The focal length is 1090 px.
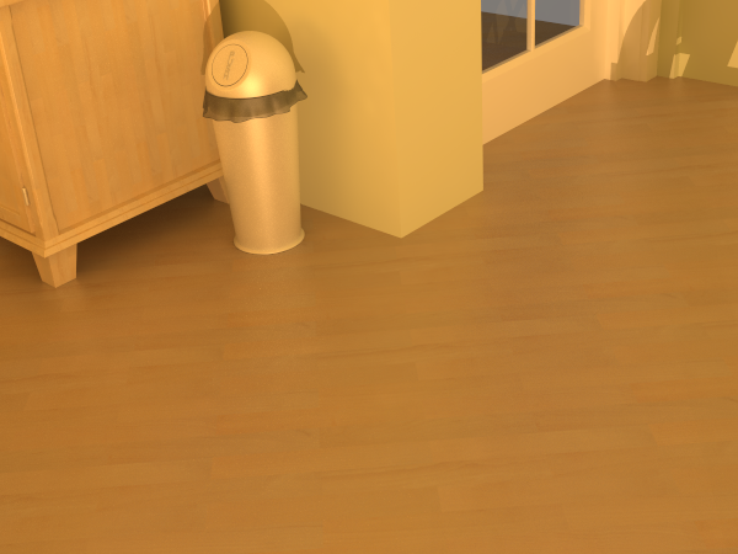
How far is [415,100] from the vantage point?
2.62 m

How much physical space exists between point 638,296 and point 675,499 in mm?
666

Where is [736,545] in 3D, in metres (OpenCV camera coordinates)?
(0.57, 0.42, 1.75)

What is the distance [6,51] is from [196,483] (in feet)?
3.48

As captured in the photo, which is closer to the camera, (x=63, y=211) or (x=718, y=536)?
(x=718, y=536)

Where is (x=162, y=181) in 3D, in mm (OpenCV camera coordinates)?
(-535, -247, 2802)

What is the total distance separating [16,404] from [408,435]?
81 centimetres

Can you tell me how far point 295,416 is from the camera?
211 centimetres

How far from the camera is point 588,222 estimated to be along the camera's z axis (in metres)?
2.75

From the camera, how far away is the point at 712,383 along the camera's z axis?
6.98ft

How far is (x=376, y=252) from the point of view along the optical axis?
8.78 feet

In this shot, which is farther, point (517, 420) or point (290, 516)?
point (517, 420)

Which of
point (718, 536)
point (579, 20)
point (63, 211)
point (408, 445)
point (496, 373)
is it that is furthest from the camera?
point (579, 20)

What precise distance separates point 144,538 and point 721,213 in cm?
166

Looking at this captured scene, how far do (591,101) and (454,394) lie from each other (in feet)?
5.36

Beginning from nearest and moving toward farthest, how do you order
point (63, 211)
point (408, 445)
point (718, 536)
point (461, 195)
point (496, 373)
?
point (718, 536), point (408, 445), point (496, 373), point (63, 211), point (461, 195)

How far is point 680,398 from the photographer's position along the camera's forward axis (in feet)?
6.86

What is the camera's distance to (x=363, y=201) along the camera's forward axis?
2774mm

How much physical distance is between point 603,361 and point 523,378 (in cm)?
17

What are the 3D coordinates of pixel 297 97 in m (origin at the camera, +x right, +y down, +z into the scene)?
(-0.17, -0.42, 2.57)

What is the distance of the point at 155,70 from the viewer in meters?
2.68

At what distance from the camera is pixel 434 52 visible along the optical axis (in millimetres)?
2623

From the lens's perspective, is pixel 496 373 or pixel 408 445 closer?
pixel 408 445
